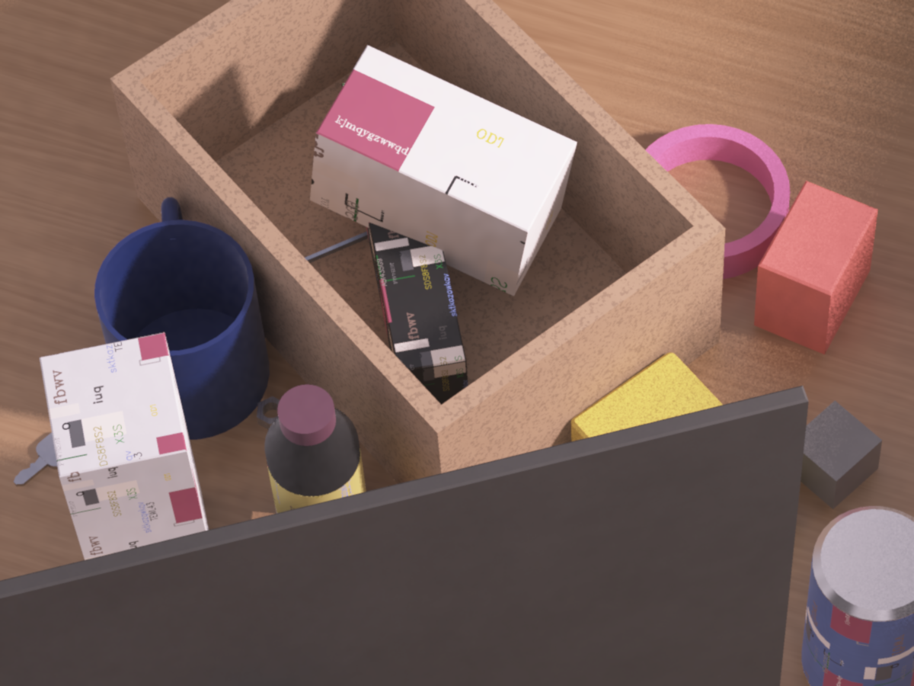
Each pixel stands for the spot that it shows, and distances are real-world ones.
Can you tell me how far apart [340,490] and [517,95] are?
0.895ft

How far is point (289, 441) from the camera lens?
5.627ft

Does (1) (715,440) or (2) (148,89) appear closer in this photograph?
(1) (715,440)

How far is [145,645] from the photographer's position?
53.91 inches

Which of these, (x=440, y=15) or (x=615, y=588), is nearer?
(x=615, y=588)

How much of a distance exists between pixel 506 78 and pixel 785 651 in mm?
369

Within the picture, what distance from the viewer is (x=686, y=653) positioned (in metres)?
1.513

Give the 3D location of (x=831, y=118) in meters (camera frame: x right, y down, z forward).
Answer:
(0.225, -0.135, 1.939)

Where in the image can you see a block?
(815, 267)

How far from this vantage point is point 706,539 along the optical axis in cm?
141.8

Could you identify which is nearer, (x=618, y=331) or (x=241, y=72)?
(x=618, y=331)

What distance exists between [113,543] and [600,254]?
362mm

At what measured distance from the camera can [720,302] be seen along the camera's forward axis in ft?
5.983

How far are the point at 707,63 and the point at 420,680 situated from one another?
61.8 cm

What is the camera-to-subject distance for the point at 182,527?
170.3 cm

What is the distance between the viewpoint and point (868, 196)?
6.262 feet

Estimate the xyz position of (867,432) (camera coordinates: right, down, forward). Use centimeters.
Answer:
(22.8, 5.0, 178.9)

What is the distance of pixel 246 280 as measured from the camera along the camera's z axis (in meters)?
1.814
